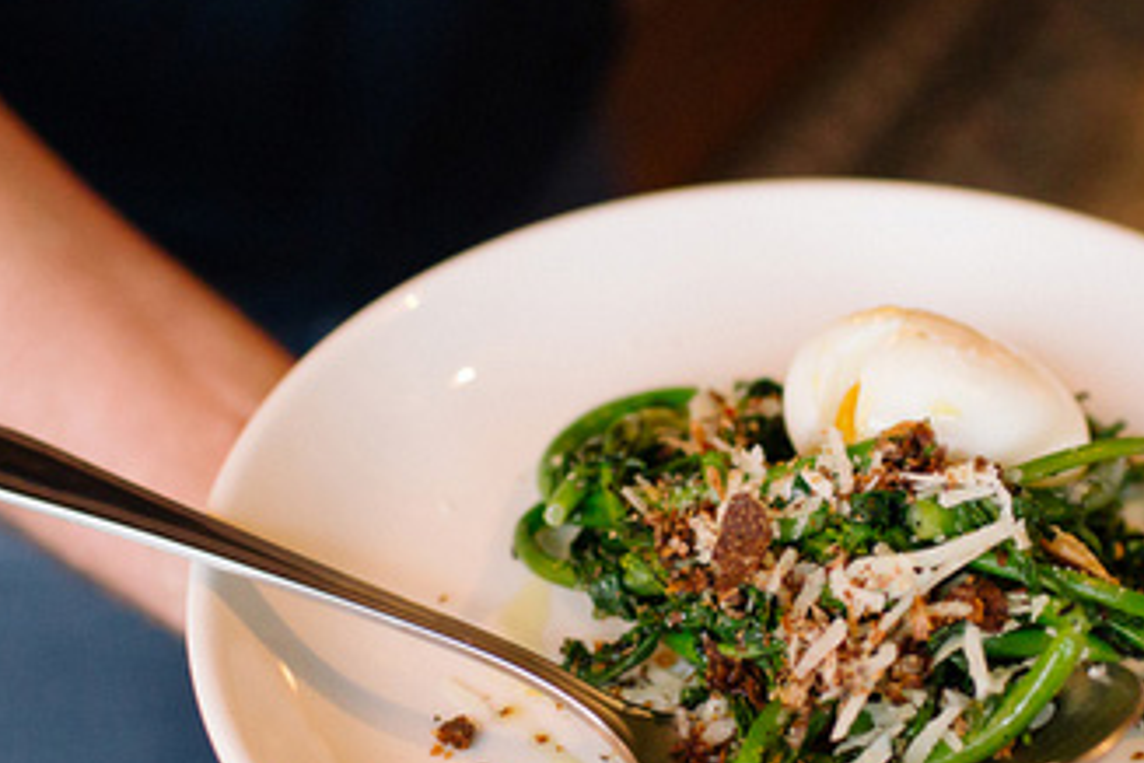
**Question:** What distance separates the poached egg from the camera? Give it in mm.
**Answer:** Roughly 384 mm from the viewpoint.

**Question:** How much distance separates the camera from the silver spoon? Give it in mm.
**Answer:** 370 mm, roughly.

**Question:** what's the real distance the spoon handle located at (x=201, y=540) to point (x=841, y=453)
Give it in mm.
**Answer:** The distance is about 121 mm.

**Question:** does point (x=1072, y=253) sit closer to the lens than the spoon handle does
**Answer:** no

